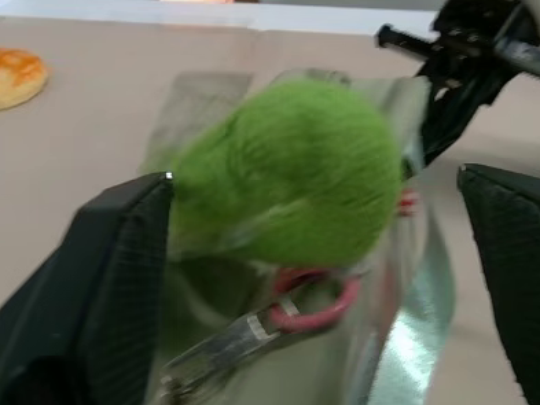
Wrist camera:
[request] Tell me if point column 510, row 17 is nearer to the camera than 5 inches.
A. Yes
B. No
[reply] B
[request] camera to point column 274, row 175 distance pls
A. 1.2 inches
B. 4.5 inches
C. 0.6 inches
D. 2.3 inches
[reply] B
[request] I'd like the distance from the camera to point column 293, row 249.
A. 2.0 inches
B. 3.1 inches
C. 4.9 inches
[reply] C
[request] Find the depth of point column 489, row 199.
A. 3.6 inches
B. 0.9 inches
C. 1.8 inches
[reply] A
